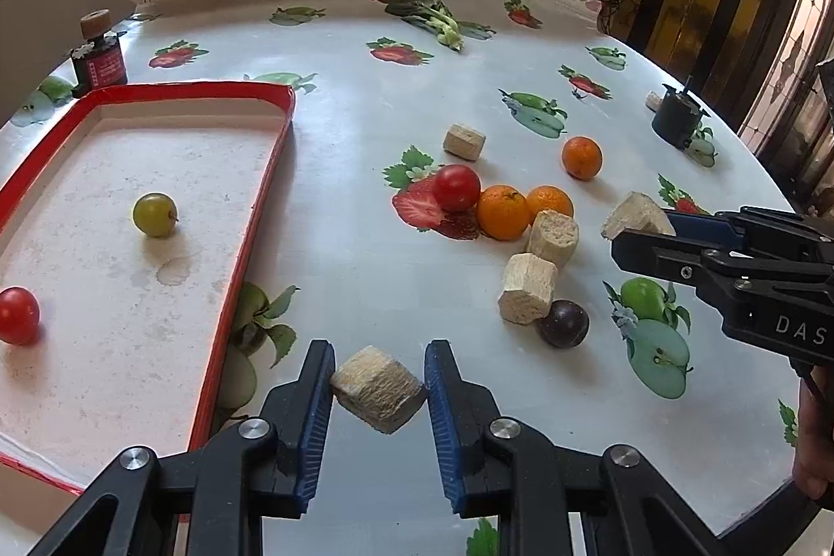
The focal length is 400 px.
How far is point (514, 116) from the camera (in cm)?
36.2
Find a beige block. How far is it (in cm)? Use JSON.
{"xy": [527, 295], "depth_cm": 19.2}
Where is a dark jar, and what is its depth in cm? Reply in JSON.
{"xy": [98, 62], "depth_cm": 30.5}
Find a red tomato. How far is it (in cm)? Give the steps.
Location: (457, 186)
Edges: (434, 187), (480, 187)
Size in pixels = 480 - 434 = 46 px
Physical size ≈ 3.0 cm
Depth = focal length * physical size / size in pixels = 400 * 3.0 / 46 = 26.1 cm
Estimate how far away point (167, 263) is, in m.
0.21
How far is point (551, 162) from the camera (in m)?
0.32
